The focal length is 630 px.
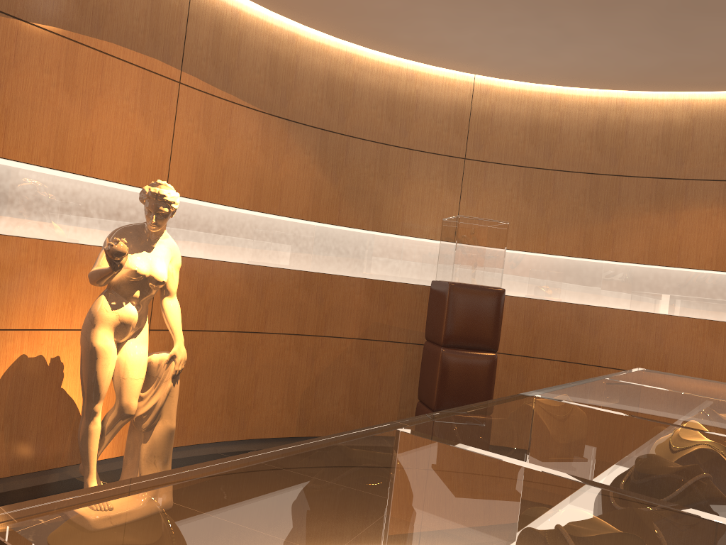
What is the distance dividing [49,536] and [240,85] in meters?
4.44

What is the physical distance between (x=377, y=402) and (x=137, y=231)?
2749mm

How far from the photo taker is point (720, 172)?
204 inches

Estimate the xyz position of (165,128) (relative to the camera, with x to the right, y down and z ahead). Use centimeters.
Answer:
(-130, -95, 415)

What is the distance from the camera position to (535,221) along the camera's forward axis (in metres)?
5.57

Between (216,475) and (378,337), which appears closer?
(216,475)

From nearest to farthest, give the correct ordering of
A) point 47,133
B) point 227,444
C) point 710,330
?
point 47,133 → point 227,444 → point 710,330

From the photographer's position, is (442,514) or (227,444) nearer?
(442,514)

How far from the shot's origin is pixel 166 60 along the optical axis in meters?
4.11

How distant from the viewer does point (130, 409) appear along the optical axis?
3.36 metres

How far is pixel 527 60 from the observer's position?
4974 mm

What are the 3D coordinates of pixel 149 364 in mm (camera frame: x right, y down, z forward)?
(-1192, 513, 3516)

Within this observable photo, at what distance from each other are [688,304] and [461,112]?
2502mm

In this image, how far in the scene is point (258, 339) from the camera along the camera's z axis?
4855mm

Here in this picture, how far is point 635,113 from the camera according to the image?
5.45 metres

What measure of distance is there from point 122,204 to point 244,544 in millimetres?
3772

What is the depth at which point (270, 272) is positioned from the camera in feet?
16.0

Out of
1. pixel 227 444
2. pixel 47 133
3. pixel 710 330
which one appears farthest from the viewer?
pixel 710 330

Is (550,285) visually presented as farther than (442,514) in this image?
Yes

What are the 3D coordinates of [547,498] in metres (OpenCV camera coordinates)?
(0.21, 0.26, 0.73)

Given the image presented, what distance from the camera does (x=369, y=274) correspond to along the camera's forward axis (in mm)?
5332

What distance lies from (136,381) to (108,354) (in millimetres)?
214

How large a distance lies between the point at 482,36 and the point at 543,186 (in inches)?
60.6
